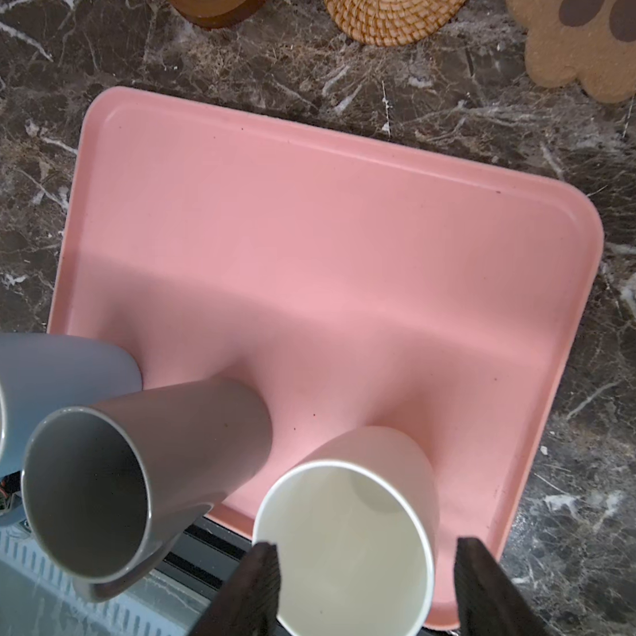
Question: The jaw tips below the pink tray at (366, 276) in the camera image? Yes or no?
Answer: Yes

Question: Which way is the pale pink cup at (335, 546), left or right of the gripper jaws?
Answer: left

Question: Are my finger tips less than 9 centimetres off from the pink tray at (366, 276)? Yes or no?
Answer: No

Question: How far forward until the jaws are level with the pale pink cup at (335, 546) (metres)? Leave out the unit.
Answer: 0.08

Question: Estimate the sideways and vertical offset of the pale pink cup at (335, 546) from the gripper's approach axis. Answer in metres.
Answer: left by 0.02, then down by 0.11

